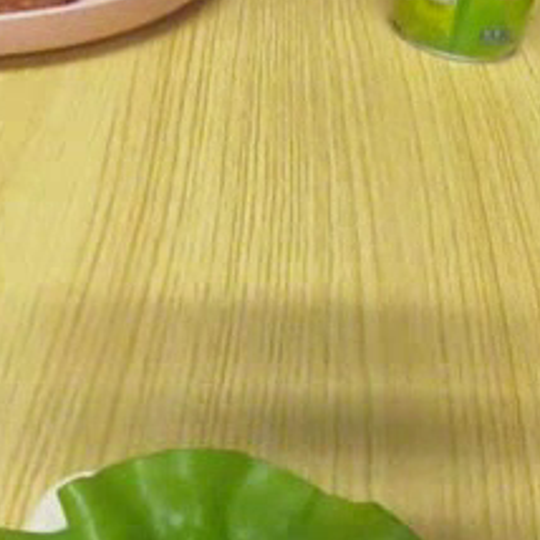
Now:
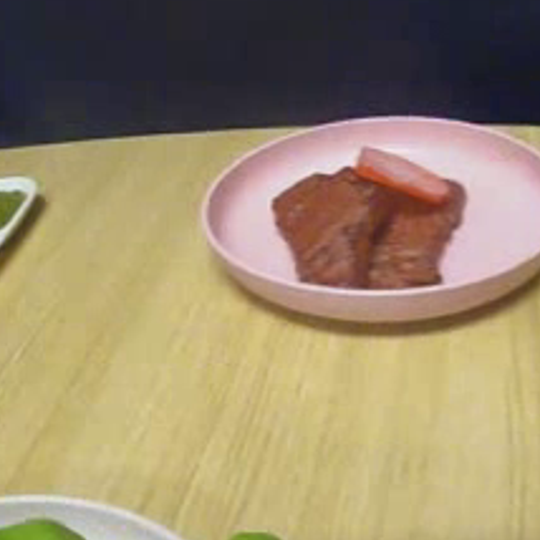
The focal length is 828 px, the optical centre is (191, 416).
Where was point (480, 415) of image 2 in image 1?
[77, 139]
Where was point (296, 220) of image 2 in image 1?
out of view
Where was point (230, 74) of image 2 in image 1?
out of view
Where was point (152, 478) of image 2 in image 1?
out of view
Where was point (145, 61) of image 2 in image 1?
out of view
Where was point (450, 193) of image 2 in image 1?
out of view
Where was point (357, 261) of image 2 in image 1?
out of view
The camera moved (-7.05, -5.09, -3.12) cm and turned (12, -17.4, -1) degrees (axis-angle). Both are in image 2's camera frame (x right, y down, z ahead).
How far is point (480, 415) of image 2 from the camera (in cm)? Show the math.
Match in image 1: (77, 139)
Lens distortion: too large to triangulate
Depth ≈ 32.7 cm
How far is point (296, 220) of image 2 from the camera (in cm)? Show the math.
Match in image 1: out of view, so can't triangulate
Depth ≈ 43.5 cm
